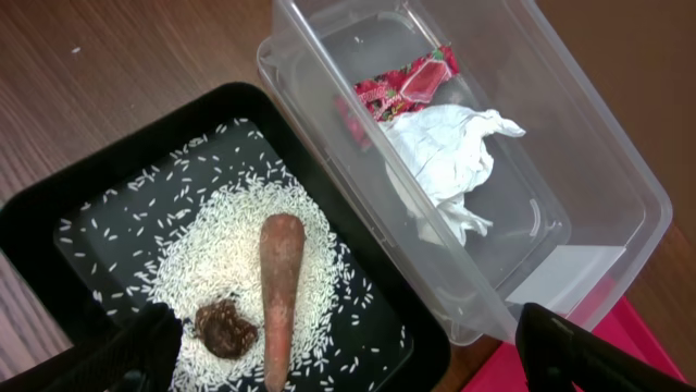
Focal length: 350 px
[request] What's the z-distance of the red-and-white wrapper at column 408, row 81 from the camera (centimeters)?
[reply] 33.2 cm
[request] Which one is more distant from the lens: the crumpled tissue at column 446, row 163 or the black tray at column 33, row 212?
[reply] The crumpled tissue
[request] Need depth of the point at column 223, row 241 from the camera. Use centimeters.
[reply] 26.8 cm
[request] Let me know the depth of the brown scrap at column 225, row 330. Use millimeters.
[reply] 252 mm
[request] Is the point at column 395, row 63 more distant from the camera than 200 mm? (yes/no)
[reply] Yes
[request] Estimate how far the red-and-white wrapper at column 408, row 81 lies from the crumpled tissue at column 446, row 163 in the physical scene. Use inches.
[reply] 3.4 in
